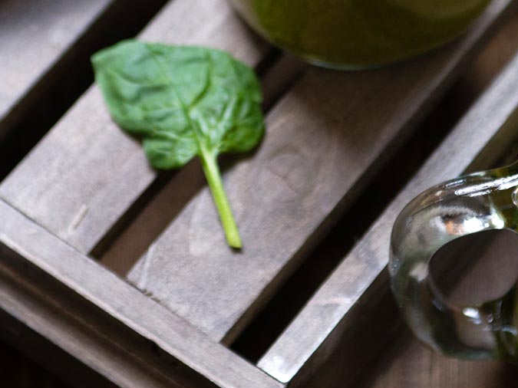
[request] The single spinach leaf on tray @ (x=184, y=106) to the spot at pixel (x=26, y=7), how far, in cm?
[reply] 5.8
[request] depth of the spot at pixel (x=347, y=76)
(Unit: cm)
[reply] 59.9
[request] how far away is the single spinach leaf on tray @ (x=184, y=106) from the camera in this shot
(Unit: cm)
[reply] 58.5
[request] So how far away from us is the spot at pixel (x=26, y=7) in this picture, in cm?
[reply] 60.7
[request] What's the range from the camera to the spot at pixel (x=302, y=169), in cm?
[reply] 58.4
